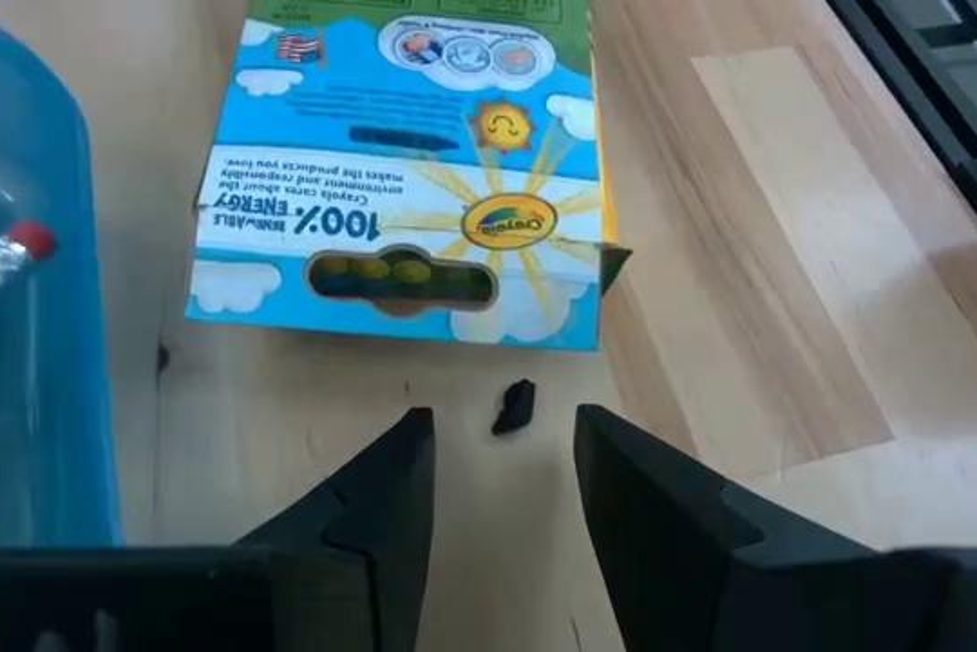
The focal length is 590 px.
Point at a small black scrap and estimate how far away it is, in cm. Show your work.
Pixel: (512, 406)
Opposite edges: (508, 433), (527, 379)
Span in pixels = sqrt((527 - 508)^2 + (433 - 379)^2) = 57 px
True span ≈ 1.2 cm
Distance = focal length * true span / span in pixels = 590 * 1.2 / 57 = 12.4 cm
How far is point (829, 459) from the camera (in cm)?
12.0
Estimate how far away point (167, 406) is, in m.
0.114
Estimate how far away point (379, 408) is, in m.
0.117
